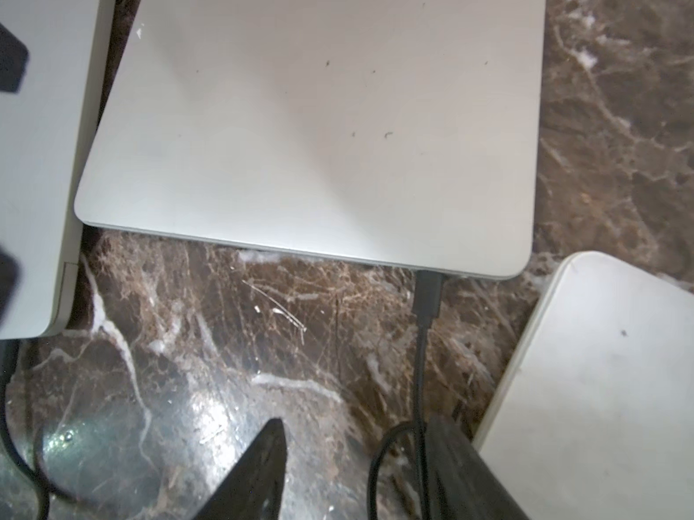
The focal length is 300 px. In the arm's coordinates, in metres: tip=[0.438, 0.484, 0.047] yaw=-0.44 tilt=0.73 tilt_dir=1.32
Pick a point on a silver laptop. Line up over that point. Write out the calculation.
Silver laptop: pixel (324, 137)
Going straight down, the gripper lands at: (368, 416)
Offset right in the picture: about -0.016 m
Offset up in the picture: about 0.107 m
Picture right, in the arm's axes = (cos(yaw), sin(yaw)) = (cos(-0.44), sin(-0.44)) = (0.905, -0.426)
Picture up, in the arm's axes = (-sin(yaw), cos(yaw)) = (0.426, 0.905)
Move = offset right * picture right + offset up * picture up = -0.016 * (0.905, -0.426) + 0.107 * (0.426, 0.905) = (0.031, 0.104) m
New position = tip + move = (0.438, 0.484) + (0.031, 0.104) = (0.469, 0.588) m
Length of the move = sqrt(0.031^2 + 0.104^2) = 0.109 m
Lined up before the move (within 0.02 m)? 0.109 >= 0.02, so no
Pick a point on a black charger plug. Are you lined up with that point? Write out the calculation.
Black charger plug: pixel (427, 292)
Going straight down, the gripper lands at: (368, 416)
Offset right in the picture: about 0.025 m
Offset up in the picture: about 0.044 m
Picture right, in the arm's axes = (cos(yaw), sin(yaw)) = (cos(-0.44), sin(-0.44)) = (0.905, -0.426)
Picture up, in the arm's axes = (-sin(yaw), cos(yaw)) = (0.426, 0.905)
Move = offset right * picture right + offset up * picture up = 0.025 * (0.905, -0.426) + 0.044 * (0.426, 0.905) = (0.041, 0.029) m
New position = tip + move = (0.438, 0.484) + (0.041, 0.029) = (0.479, 0.513) m
Length of the move = sqrt(0.041^2 + 0.029^2) = 0.050 m
Lined up (within 0.02 m)? 0.050 >= 0.02, so no
